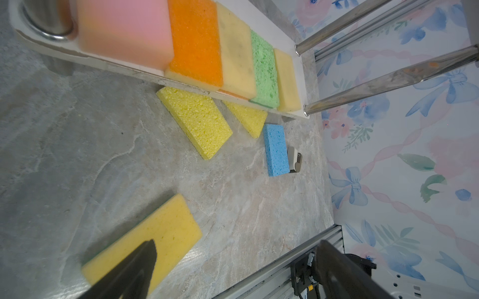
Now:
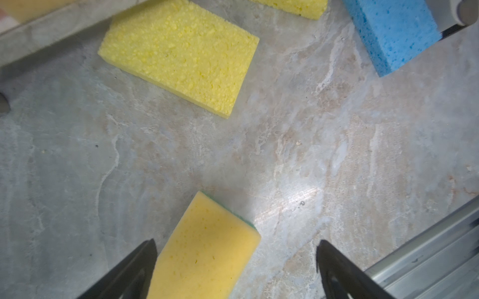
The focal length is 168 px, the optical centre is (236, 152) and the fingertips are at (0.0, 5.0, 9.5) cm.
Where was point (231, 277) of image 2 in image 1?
[178, 256]
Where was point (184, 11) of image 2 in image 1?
[208, 101]
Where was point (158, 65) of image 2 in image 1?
[187, 115]
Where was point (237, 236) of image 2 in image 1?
[191, 229]
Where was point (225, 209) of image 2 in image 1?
[190, 210]
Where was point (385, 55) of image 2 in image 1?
[272, 168]
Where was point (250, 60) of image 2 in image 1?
[226, 139]
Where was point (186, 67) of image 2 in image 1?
[199, 125]
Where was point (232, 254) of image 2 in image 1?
[184, 240]
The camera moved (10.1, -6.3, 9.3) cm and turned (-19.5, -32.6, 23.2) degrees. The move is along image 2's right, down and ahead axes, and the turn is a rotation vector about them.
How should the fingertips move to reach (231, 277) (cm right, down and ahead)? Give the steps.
Same point in image 1: (178, 256)
Lens distortion: small
Without the rotation = (178, 256) rotated by (19.5, 32.6, -23.2) degrees = (306, 184)
Parallax in y = 184 - 277 = -93 px
Pixels from centre = 184 - 152 = 32 px
Depth = (focal length × move down - pixels from centre × move ahead) / parallax = (168 × (-6.3) - 32 × 9.3) / (-93) = (-1058.4 - 297.6) / (-93) = -1356 / (-93) = 14.6 cm
Right of the camera ≈ -0.4 cm
Down from the camera ≈ 10.2 cm
From the fingertips = (right, down, depth) - fingertips = (-0.4, 10.2, 14.6) - (0.0, 5.0, 9.5) = (-0.4, 5.2, 5.1) cm
Between the fingers? no
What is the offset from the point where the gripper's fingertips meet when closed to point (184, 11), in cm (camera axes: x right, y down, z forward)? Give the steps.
Same point in image 1: (208, 101)
Lens distortion: small
Without the rotation = (208, 101) rotated by (19.5, 32.6, -23.2) degrees = (273, 23)
Parallax in x = 273 - 184 = 89 px
Pixels from centre = 273 - 236 = 37 px
Depth = (focal length × move right - pixels from centre × move ahead) / parallax = (168 × 10.1 - 37 × 9.3) / 89 = (1696.8 - 344.1) / 89 = 1352.7 / 89 = 15.2 cm
Right of the camera ≈ -4.7 cm
Down from the camera ≈ -12.0 cm
From the fingertips = (right, down, depth) - fingertips = (-4.7, -12.0, 15.2) - (0.0, 5.0, 9.5) = (-4.7, -17.0, 5.7) cm
Between the fingers? no
